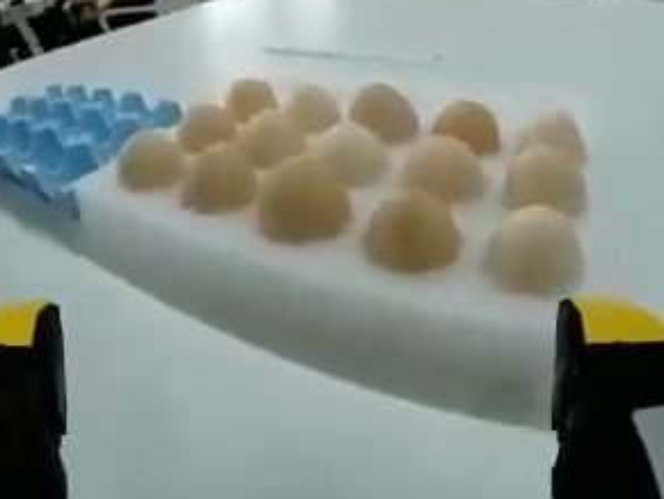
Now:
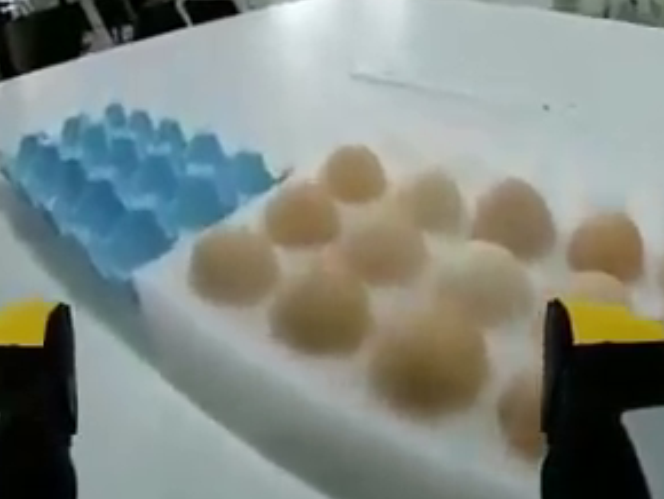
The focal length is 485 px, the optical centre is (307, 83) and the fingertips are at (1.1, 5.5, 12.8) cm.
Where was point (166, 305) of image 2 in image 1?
[99, 201]
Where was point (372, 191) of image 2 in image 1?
[271, 114]
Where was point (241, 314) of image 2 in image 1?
[158, 197]
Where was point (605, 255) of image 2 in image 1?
[469, 140]
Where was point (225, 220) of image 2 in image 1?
[147, 143]
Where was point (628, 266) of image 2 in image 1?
[486, 146]
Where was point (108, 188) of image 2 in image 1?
[52, 135]
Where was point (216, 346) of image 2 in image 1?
[138, 222]
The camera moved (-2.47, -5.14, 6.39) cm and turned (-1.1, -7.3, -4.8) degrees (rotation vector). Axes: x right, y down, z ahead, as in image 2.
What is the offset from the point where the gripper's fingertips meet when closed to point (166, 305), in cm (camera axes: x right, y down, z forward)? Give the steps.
Same point in image 1: (99, 201)
Lens distortion: too large to triangulate
Depth ~ 20.7 cm
Right of the camera ~ -6.8 cm
Down from the camera ~ 10.6 cm
From the fingertips = (right, down, depth) - fingertips = (-6.8, 10.6, 20.7) - (1.1, 5.5, 12.8) = (-7.9, 5.1, 7.9) cm
Is that point where the fingertips would close? no
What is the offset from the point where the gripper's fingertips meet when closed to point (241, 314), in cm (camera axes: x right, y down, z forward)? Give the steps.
Same point in image 1: (158, 197)
Lens distortion: too large to triangulate
Depth ~ 19.8 cm
Right of the camera ~ -3.0 cm
Down from the camera ~ 10.4 cm
From the fingertips = (right, down, depth) - fingertips = (-3.0, 10.4, 19.8) - (1.1, 5.5, 12.8) = (-4.1, 4.9, 7.0) cm
Is that point where the fingertips would close? no
